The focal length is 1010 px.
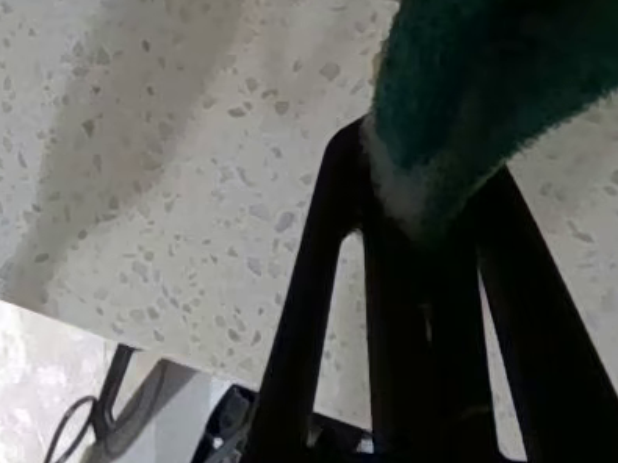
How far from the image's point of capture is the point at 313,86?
222mm

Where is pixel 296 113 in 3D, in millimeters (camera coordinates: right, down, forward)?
(-3, -27, 225)

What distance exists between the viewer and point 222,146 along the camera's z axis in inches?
9.27

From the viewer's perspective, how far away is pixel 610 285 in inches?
8.02

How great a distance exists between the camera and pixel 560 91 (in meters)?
0.099

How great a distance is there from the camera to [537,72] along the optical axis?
9.9 centimetres

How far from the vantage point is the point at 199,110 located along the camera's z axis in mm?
236

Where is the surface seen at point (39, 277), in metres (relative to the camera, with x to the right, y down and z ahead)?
(-0.071, 0.012, 0.268)

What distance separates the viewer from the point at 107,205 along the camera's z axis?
254 millimetres

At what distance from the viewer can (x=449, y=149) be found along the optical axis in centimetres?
10.2

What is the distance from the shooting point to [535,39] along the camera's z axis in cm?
9.8

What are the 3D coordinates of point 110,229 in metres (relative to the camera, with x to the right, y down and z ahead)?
(-0.050, -0.001, 0.254)
